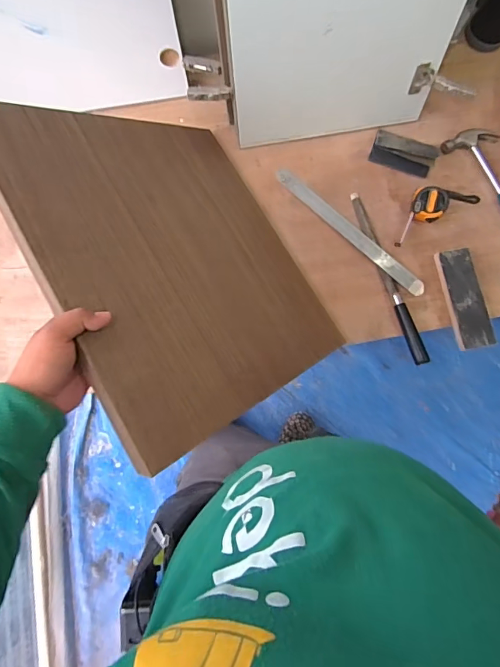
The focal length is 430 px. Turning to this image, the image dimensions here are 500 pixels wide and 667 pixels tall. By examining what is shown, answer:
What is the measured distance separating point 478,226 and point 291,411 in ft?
2.53

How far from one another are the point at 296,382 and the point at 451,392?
18.35 inches

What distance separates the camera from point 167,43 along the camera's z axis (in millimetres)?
695

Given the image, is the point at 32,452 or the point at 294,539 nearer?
the point at 294,539

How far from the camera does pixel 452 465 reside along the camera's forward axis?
1285 millimetres

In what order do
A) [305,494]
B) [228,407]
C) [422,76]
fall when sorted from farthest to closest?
[422,76] → [228,407] → [305,494]

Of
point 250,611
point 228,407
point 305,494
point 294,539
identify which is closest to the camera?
point 250,611

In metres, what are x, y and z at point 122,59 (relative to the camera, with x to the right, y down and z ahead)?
(-0.227, -0.488, 0.722)

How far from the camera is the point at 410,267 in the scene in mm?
758

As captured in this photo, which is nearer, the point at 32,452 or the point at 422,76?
the point at 32,452

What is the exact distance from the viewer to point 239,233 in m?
0.67

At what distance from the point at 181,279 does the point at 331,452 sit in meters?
0.30

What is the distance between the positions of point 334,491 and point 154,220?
1.351 feet

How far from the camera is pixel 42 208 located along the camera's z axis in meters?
0.47

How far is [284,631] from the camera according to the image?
0.22 metres

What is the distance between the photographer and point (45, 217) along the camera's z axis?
464mm

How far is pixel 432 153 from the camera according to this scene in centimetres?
73.8

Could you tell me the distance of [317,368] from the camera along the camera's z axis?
133.8 centimetres

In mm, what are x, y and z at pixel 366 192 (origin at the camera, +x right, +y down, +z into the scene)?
(216, -262, 771)

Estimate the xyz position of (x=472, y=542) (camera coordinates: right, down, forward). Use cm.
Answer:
(13.7, 12.7, 27.4)

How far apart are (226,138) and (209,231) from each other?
0.28 meters

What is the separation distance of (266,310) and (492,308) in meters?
0.41

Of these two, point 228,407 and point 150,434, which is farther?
point 228,407
